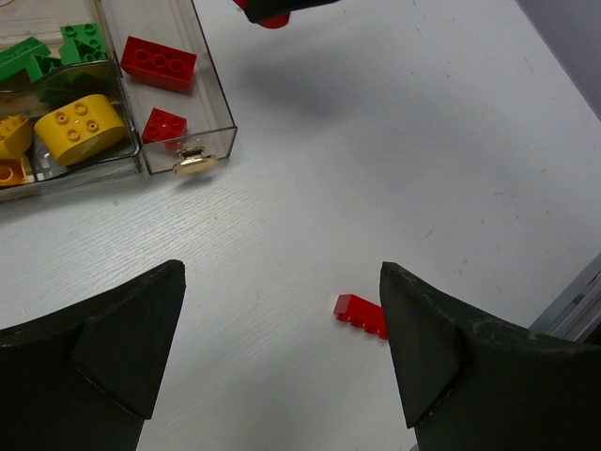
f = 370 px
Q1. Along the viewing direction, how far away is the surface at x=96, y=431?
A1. Maybe 86 mm.

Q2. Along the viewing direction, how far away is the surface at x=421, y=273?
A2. Maybe 398 mm.

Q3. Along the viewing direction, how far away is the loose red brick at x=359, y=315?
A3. Maybe 339 mm.

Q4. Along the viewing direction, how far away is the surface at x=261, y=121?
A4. Maybe 386 mm.

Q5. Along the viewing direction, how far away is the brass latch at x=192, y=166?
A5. Maybe 321 mm.

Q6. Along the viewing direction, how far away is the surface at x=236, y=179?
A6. Maybe 366 mm.

